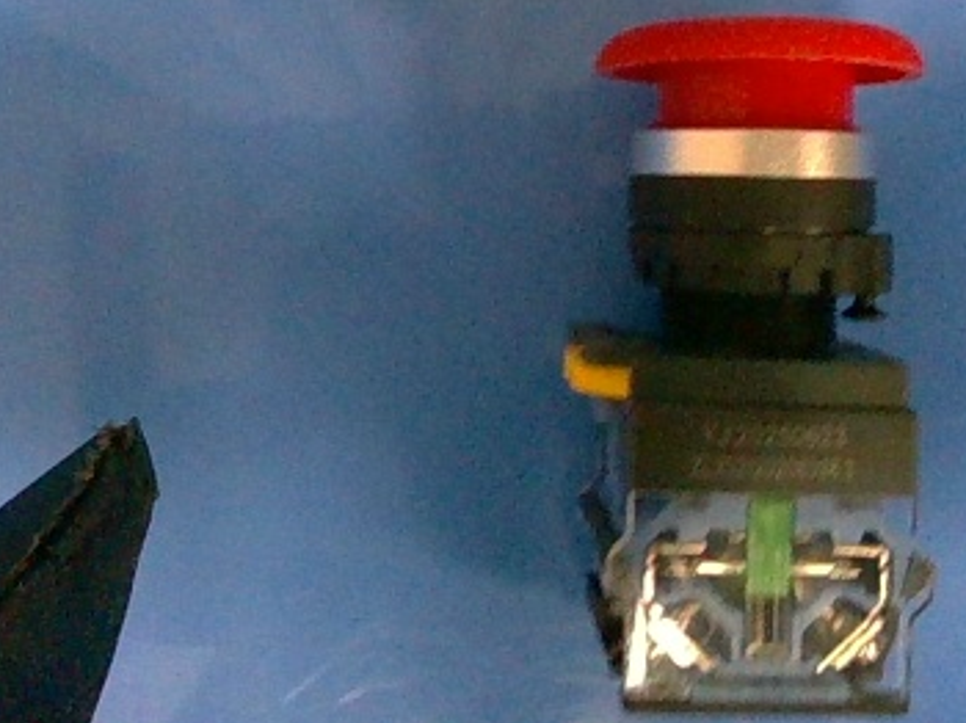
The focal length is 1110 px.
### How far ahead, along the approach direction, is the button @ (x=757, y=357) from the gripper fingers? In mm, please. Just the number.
18

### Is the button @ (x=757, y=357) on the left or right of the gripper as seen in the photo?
right

